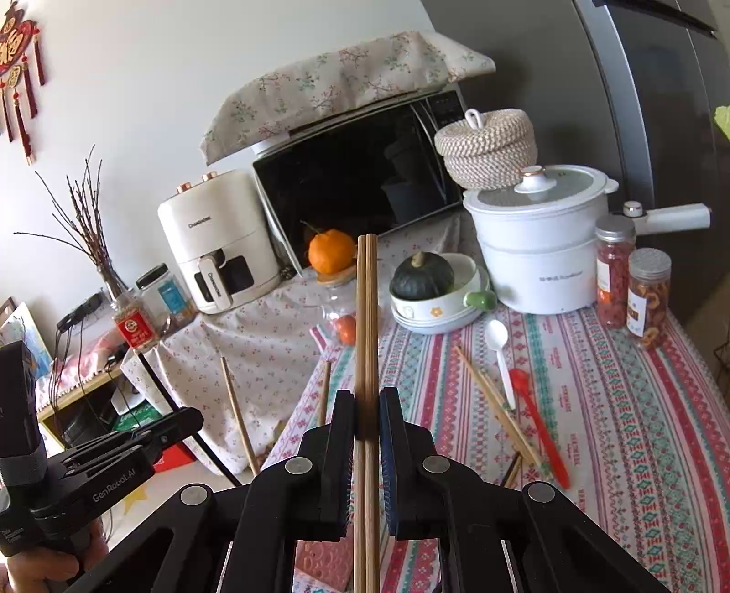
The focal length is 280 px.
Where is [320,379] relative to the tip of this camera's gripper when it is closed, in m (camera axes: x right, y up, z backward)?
(-0.077, -0.086, -0.424)

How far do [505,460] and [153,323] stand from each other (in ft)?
2.62

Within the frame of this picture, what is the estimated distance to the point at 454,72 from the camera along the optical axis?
546 mm

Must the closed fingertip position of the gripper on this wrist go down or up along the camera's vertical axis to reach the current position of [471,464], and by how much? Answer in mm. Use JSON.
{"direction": "down", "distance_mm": 133}

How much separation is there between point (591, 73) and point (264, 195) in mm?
683

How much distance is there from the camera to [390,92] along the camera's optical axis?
55.9cm

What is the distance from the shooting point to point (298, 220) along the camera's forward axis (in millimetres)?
641

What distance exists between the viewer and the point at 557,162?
2.110ft

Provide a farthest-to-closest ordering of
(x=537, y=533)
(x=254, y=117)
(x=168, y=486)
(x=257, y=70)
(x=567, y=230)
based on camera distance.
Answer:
(x=168, y=486) > (x=257, y=70) > (x=254, y=117) > (x=567, y=230) > (x=537, y=533)

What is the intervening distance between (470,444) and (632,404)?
0.655 ft

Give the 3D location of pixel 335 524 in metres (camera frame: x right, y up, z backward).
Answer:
(-0.007, -0.049, -0.065)

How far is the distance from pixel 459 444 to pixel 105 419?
1029 mm

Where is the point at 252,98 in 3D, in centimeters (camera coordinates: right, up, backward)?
(-20.9, 38.1, -50.7)

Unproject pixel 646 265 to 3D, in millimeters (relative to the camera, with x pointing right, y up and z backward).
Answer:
(323, 47, -288)

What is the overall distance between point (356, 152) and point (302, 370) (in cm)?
52.5

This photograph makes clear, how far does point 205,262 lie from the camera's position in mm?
627

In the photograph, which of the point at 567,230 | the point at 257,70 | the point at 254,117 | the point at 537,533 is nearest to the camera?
the point at 537,533

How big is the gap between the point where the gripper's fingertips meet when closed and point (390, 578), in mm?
245

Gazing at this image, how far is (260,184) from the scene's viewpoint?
0.59 meters

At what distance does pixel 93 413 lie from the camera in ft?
2.38

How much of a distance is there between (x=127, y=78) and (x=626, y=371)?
1328 millimetres

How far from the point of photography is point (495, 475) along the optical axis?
0.30 metres

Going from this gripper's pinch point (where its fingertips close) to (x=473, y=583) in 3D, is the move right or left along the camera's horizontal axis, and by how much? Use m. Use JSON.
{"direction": "right", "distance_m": 0.018}

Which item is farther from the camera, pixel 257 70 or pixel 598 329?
pixel 257 70

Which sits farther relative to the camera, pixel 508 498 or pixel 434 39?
pixel 434 39

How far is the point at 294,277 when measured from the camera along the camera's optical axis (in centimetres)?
75.9
